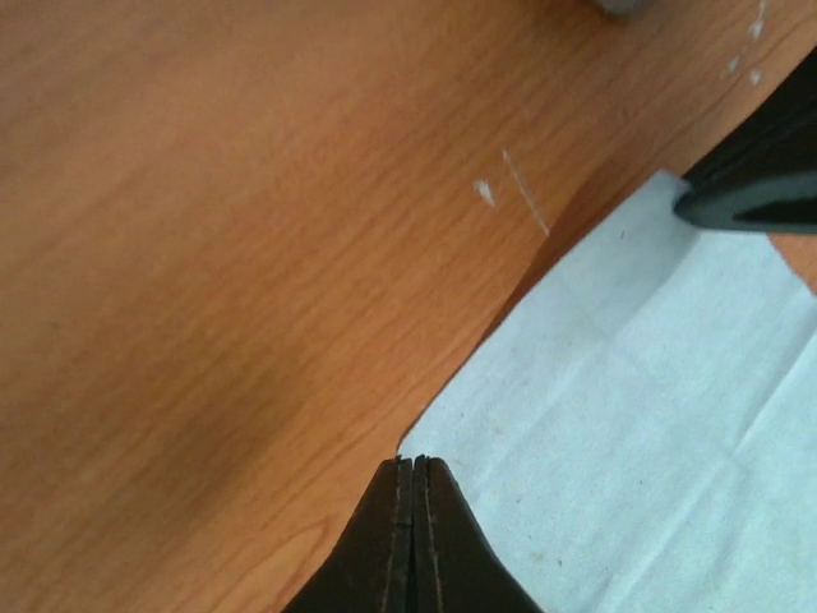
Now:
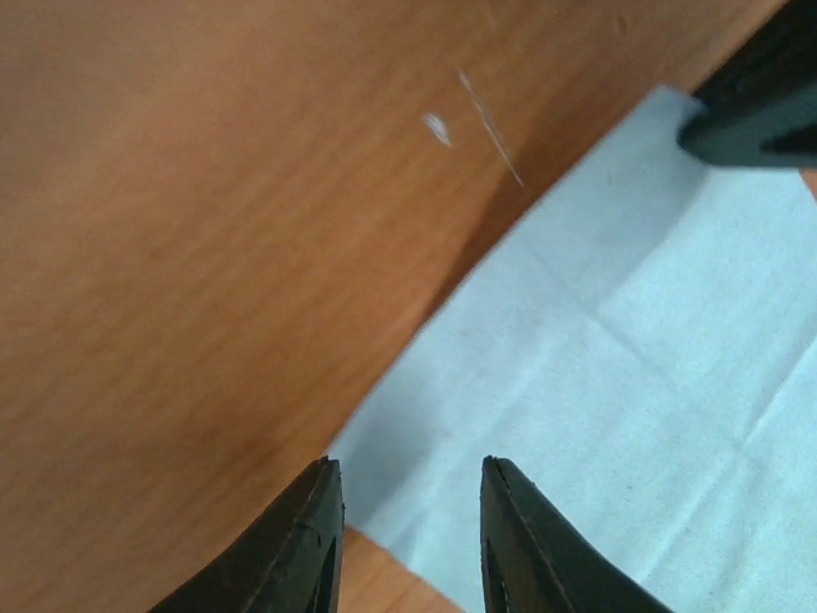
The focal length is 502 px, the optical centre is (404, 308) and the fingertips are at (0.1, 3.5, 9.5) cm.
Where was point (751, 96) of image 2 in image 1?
[723, 182]
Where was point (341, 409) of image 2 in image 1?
[411, 408]
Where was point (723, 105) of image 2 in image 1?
[703, 187]
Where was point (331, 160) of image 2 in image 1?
[404, 215]
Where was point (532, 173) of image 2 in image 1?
[560, 227]
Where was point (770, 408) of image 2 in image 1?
[754, 424]
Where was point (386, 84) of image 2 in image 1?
[445, 158]
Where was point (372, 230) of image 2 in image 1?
[435, 269]
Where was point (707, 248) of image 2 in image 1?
[700, 292]
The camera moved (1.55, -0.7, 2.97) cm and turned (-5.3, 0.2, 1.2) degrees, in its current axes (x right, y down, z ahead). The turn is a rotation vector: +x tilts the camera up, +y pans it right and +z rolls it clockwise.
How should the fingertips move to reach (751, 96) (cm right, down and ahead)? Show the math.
Same point in image 1: (723, 182)
Lens distortion: small, but the point shifts too little to triangulate reliably
Estimated depth ≈ 9.0 cm
Right of the camera = (x - centre x) × depth / focal length = (751 - 404) × 9.0 / 502 = 6.2 cm
Down from the camera = (y - centre y) × depth / focal length = (96 - 308) × 9.0 / 502 = -3.8 cm
From the fingertips = (right, down, depth) - fingertips = (6.2, -3.8, 9.0) - (0.1, 3.5, 9.5) = (6.1, -7.3, -0.5) cm
Is that point where the fingertips would close? no
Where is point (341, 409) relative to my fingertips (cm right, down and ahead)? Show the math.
Same point in image 1: (411, 408)
Lens distortion: small
Without the rotation = (411, 408) rotated by (5.3, -0.2, -1.2) degrees = (411, 360)
Shift in x = 411 - 341 = 70 px
Pixels from centre = 411 - 404 = 7 px
Depth = (focal length × move right - pixels from centre × move ahead) / shift = (502 × 1.55 - 7 × 2.97) / 70 = (778.1 - 20.79) / 70 = 757.31 / 70 = 10.8 cm
Right of the camera = (x - centre x) × depth / focal length = (341 - 404) × 10.8 / 502 = -1.4 cm
Down from the camera = (y - centre y) × depth / focal length = (409 - 308) × 10.8 / 502 = 2.2 cm
From the fingertips = (right, down, depth) - fingertips = (-1.4, 2.2, 10.8) - (0.1, 3.5, 9.5) = (-1.5, -1.3, 1.3) cm
Is that point where the fingertips would close? no
